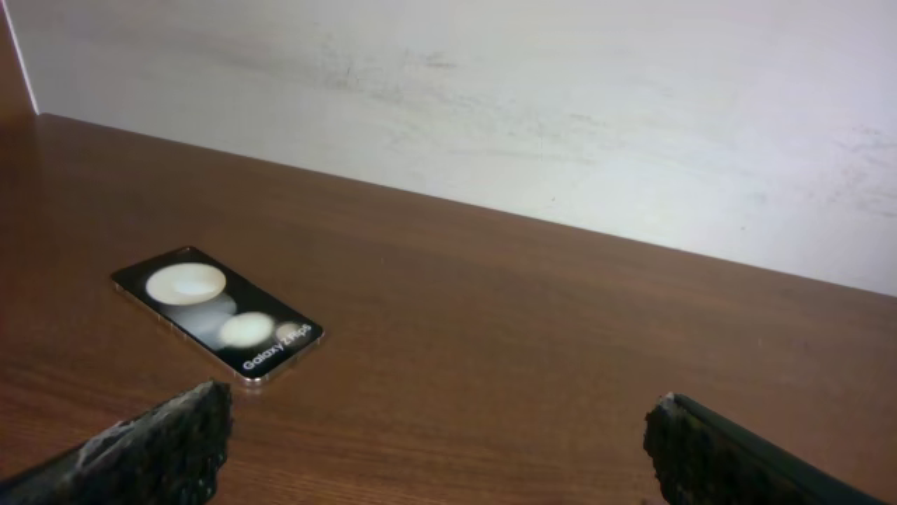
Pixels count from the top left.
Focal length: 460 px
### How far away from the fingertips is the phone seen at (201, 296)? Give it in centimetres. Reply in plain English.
The separation between the fingertips and the phone seen at (201, 296) measures 32.1 centimetres.

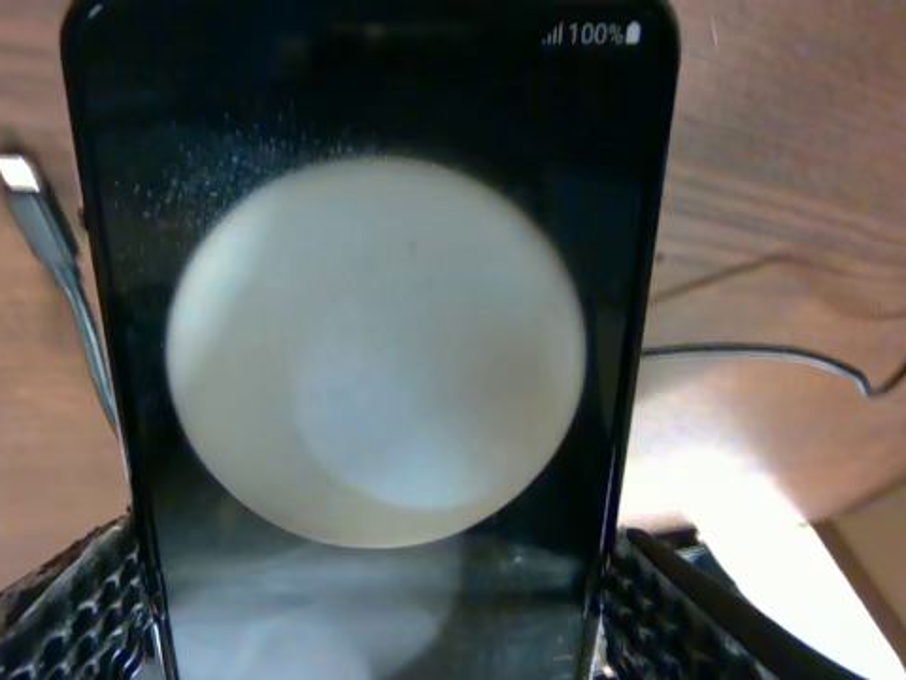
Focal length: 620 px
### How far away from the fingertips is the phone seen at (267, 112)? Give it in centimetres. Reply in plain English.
The separation between the fingertips and the phone seen at (267, 112) measures 6.6 centimetres.

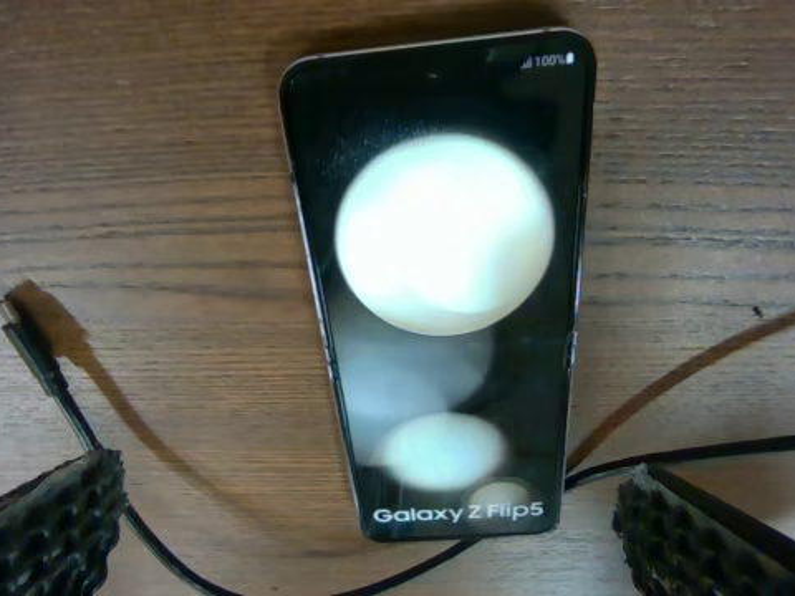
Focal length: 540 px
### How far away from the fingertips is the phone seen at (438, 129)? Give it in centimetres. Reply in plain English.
The separation between the fingertips and the phone seen at (438, 129) measures 7.9 centimetres.

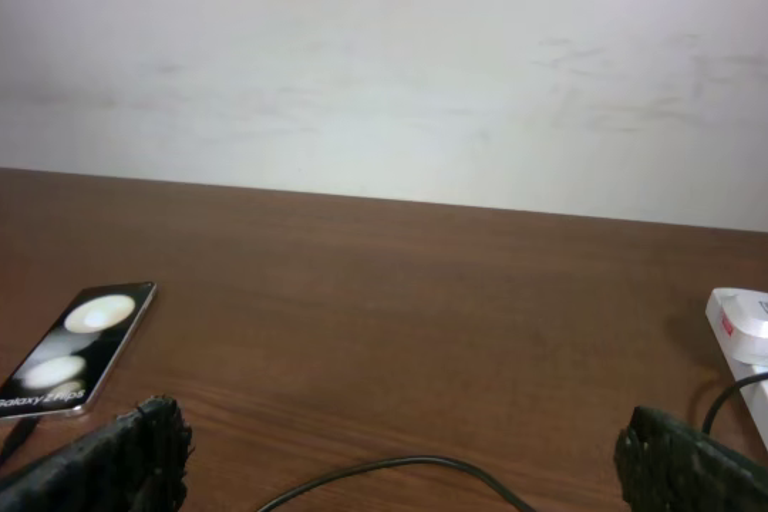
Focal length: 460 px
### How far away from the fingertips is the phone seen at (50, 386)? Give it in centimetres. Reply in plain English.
The separation between the fingertips and the phone seen at (50, 386) measures 36.2 centimetres.

